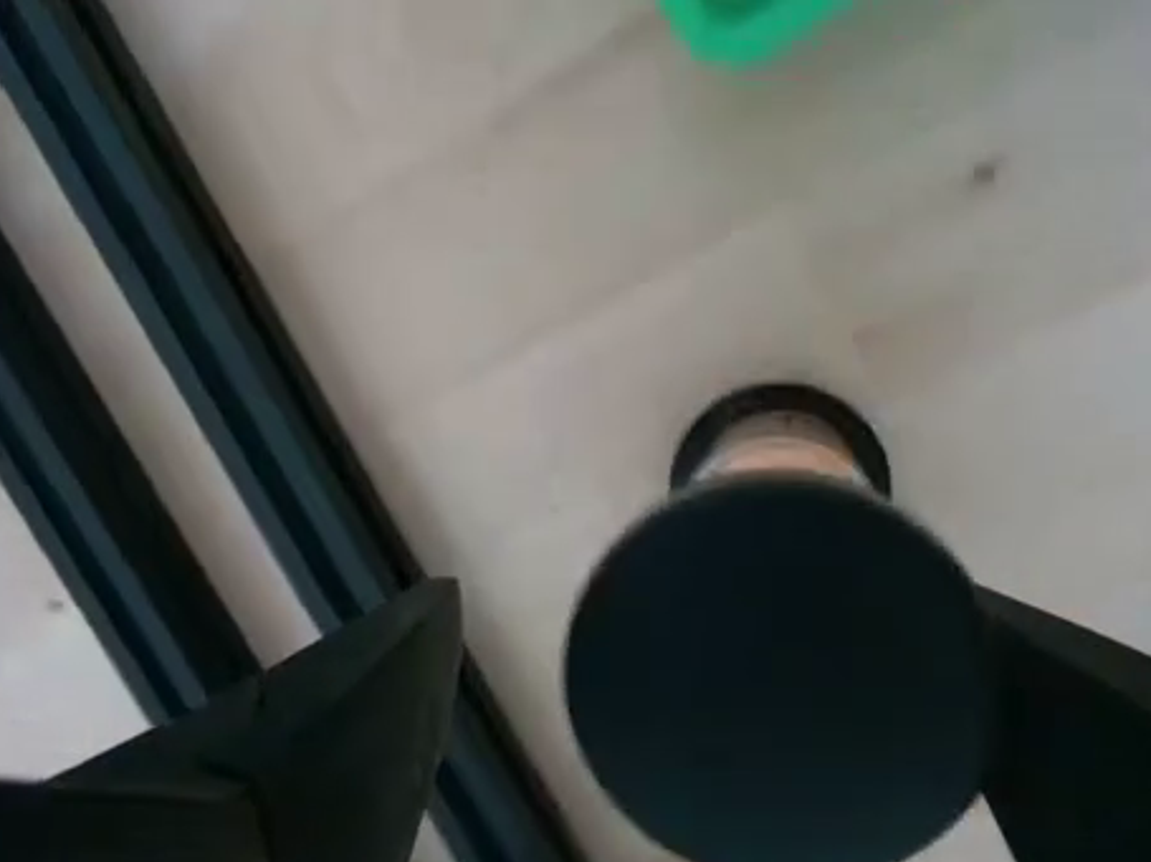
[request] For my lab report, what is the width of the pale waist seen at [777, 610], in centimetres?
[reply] approximately 4.4 cm
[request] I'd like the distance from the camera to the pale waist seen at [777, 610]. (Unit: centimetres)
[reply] approximately 8.3 cm
